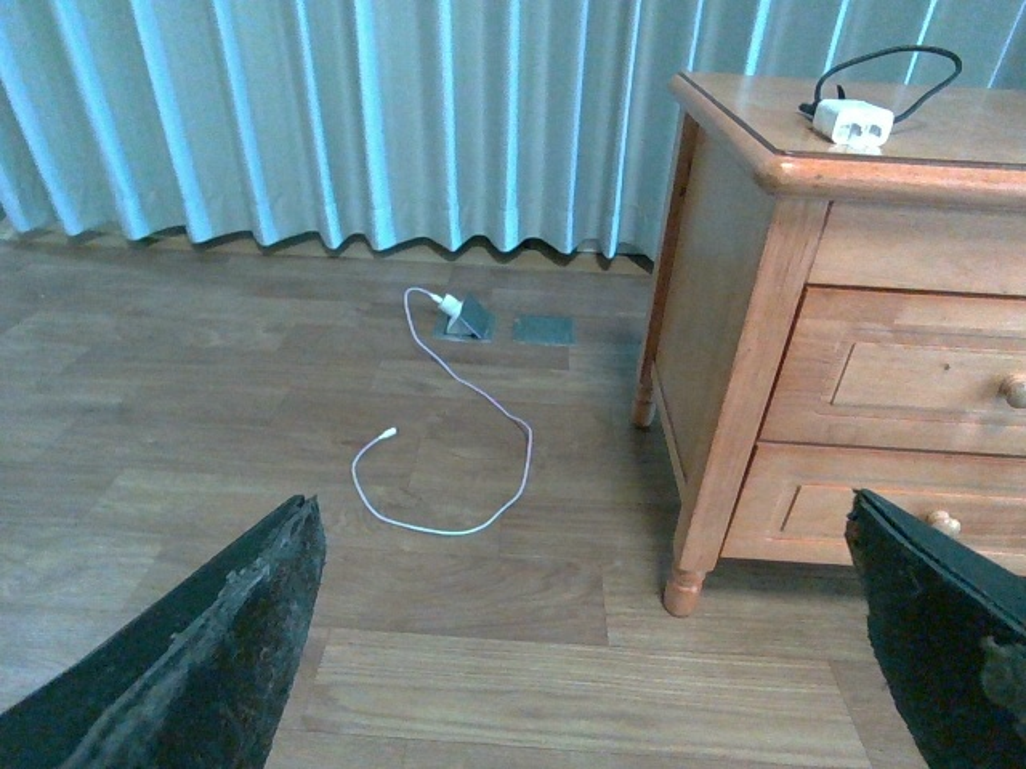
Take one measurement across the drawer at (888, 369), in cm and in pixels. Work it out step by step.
True size ≈ 18.4 cm
Edges: (784, 363), (1012, 377)
Size in the image = √((1012 - 784)² + (377 - 363)²) = 228 px
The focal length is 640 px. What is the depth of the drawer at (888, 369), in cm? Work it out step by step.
Depth = focal length × true size / size in the image = 640 × 18.4 / 228 = 51.6 cm
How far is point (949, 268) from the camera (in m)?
0.457
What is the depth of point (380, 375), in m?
1.121
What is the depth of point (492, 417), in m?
1.035
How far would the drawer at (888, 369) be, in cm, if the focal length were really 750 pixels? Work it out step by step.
Depth = focal length × true size / size in the image = 750 × 18.4 / 228 = 60.5 cm
